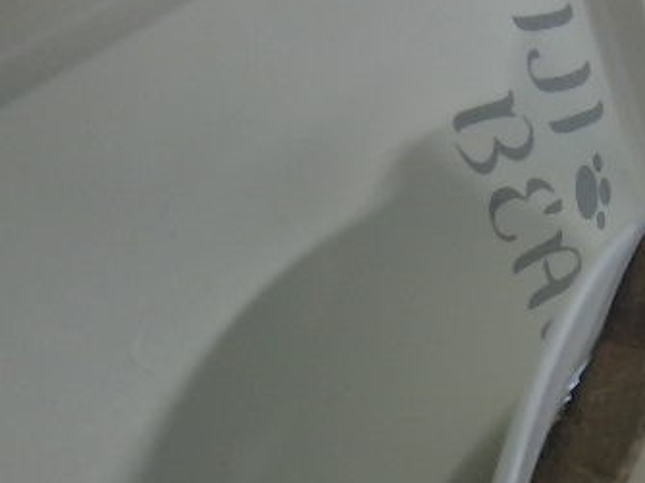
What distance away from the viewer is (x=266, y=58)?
16.8cm

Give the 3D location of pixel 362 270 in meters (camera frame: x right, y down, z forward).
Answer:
(0.008, 0.006, 0.182)

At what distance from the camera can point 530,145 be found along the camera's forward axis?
226mm

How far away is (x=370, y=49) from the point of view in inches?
7.38

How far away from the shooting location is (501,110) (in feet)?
0.716

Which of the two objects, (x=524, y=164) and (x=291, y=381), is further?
(x=524, y=164)

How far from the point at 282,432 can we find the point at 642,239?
0.250ft

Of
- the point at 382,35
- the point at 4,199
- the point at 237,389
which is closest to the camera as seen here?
the point at 4,199

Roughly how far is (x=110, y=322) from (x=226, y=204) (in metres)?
0.030

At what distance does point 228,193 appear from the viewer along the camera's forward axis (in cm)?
16.0

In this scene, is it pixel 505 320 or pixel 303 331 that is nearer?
pixel 303 331

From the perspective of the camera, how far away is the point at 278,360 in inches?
6.51

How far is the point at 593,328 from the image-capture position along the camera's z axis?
159 millimetres

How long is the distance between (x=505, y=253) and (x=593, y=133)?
0.185 ft

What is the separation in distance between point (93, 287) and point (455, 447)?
3.75 inches

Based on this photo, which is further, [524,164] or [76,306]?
[524,164]

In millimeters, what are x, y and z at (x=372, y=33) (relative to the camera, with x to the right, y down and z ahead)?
(11, -43, 188)

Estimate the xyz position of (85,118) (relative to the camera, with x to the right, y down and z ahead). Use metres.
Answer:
(-0.035, -0.018, 0.143)

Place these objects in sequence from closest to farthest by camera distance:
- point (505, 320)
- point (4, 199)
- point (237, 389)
point (4, 199) → point (237, 389) → point (505, 320)

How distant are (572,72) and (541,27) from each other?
17 mm

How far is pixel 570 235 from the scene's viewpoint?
0.238 meters

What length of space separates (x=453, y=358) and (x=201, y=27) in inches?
3.55

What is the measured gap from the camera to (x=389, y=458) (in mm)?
184
